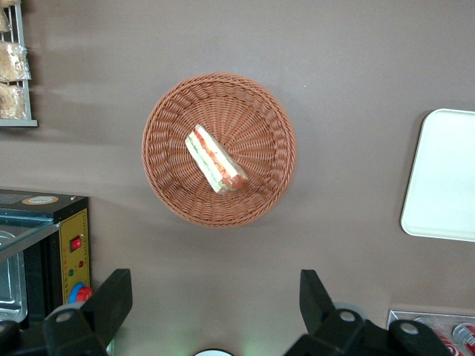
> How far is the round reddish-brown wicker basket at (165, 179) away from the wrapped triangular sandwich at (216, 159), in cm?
Estimated: 14.0 cm.
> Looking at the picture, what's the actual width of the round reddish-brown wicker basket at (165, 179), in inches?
11.4 in or so.
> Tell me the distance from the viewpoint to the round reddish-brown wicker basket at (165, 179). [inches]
22.9 in, roughly.
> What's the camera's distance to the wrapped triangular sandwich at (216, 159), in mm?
502 mm or so.
